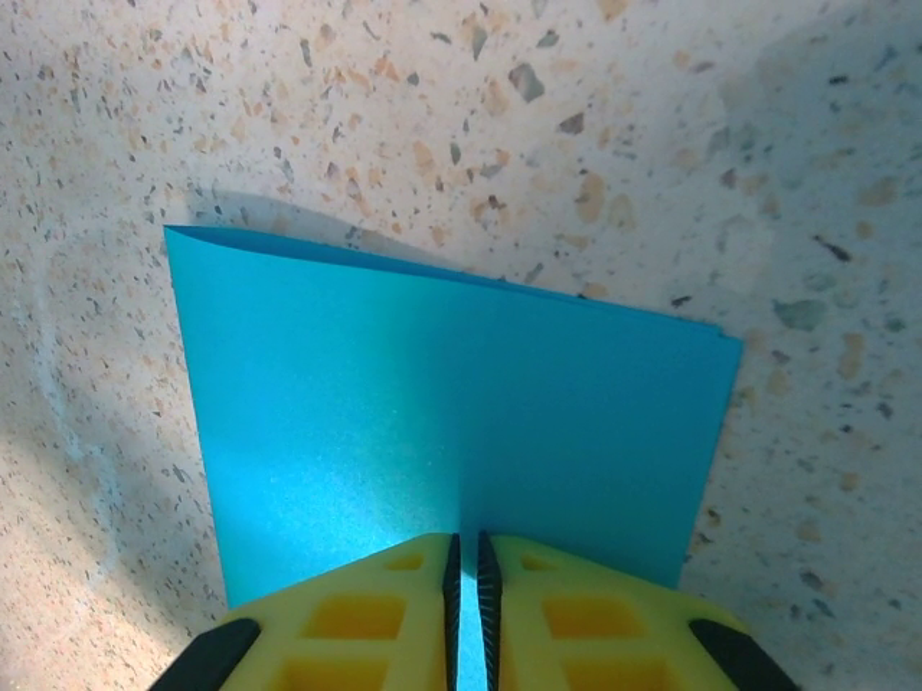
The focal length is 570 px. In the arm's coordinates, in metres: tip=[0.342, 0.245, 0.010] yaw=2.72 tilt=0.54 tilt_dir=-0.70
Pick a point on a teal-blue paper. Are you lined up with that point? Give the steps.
Teal-blue paper: at (385, 402)
Going straight down, the gripper lands at: (471, 560)
Error right in the image ≈ -0.014 m
Error up in the image ≈ 0.026 m
Image right, in the arm's axes = (cos(yaw), sin(yaw)) = (cos(2.72), sin(2.72)) = (-0.912, 0.409)
Image up, in the arm's axes = (-sin(yaw), cos(yaw)) = (-0.409, -0.912)
Move = error right · image right + error up · image up = -0.014 · (-0.912, 0.409) + 0.026 · (-0.409, -0.912) = (0.002, -0.029) m
Target = tip + move = (0.342, 0.245) + (0.002, -0.029) = (0.344, 0.216) m
Length of the move = √(0.002² + (-0.029)²) = 0.029 m
Lined up (within 0.02 m)? 0.029 ≥ 0.02, so no
